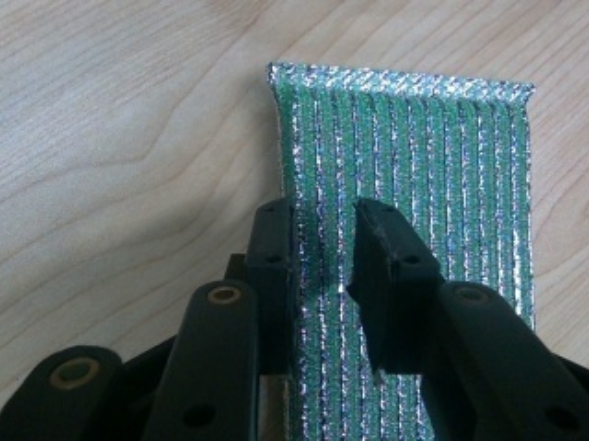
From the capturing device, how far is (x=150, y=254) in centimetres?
12.0

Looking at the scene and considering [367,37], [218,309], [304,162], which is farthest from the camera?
[367,37]

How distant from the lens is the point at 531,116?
15.5 cm

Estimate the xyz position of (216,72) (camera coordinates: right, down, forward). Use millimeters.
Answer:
(-25, -47, 127)

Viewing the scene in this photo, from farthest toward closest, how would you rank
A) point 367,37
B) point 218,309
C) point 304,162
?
point 367,37
point 304,162
point 218,309

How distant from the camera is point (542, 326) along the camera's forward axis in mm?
153

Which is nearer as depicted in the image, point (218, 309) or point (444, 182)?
point (218, 309)

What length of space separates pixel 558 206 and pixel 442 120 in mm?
73

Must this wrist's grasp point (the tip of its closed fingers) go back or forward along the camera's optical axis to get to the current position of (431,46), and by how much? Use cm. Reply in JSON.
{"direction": "forward", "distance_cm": 3.2}

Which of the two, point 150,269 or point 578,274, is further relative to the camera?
point 578,274

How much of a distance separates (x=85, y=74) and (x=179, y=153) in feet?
0.12

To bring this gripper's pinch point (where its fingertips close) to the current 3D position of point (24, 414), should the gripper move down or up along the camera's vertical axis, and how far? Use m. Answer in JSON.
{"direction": "down", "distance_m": 0.017}

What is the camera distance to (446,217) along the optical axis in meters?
0.12

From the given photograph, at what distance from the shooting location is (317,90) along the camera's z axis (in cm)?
11.2

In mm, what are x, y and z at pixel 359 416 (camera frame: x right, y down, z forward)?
(17, 52, 105)

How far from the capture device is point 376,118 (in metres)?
0.12

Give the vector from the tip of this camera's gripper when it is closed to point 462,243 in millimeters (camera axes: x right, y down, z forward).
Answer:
(43, -1, 7)

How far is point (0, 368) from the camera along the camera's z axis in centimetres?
11.0

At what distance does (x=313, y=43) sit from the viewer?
13.5cm

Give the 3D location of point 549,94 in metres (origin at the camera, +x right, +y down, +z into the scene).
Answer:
(0.100, -0.050, 0.157)

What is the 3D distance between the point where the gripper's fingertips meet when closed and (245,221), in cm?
2.8

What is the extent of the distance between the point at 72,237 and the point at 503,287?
13.0 cm

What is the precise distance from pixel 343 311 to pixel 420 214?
3.7 cm

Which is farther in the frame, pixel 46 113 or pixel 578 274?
pixel 578 274

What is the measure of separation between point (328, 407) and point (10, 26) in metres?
0.14

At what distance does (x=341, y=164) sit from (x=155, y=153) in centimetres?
5.7

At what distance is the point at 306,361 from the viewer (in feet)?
0.34
